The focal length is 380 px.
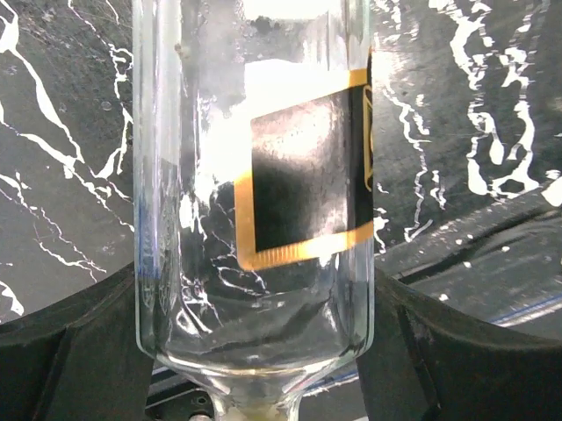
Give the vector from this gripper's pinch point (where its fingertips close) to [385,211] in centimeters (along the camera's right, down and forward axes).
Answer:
(7.5, -1.8, 8.9)

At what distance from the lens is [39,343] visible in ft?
0.20

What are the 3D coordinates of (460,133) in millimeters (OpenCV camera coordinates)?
(101, -43, 220)

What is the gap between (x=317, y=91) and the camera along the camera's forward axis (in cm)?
9.0

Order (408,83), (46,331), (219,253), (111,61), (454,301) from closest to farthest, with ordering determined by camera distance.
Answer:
(46,331) < (219,253) < (111,61) < (408,83) < (454,301)

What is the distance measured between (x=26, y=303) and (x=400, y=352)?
246 millimetres

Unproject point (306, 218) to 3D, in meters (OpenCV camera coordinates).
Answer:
(0.006, 0.002, 0.092)

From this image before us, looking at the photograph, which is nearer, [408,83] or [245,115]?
[245,115]

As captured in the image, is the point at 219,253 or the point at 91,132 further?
the point at 91,132

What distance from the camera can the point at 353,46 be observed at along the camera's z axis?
0.307 ft

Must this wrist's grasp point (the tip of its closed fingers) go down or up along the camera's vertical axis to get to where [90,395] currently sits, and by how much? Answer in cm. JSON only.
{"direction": "down", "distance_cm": 2.2}

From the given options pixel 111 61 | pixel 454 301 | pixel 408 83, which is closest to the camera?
pixel 111 61

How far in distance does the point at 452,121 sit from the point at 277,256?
168 mm

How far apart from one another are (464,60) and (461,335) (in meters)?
0.18

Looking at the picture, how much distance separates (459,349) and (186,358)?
6.3 cm

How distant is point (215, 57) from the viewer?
0.09 m

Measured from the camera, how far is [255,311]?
9.2cm

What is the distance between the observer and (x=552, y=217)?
0.848ft

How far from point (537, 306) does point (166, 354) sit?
29.5 centimetres

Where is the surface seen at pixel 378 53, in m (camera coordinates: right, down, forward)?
(0.049, -0.079, 0.195)

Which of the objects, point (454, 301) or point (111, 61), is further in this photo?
point (454, 301)

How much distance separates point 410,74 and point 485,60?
0.04m

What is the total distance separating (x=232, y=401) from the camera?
0.329ft

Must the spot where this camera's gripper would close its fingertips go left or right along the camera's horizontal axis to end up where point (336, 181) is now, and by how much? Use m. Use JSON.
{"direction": "right", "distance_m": 0.024}

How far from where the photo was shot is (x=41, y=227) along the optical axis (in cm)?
21.6

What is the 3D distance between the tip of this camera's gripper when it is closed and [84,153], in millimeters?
119

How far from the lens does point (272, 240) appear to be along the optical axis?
0.299 feet
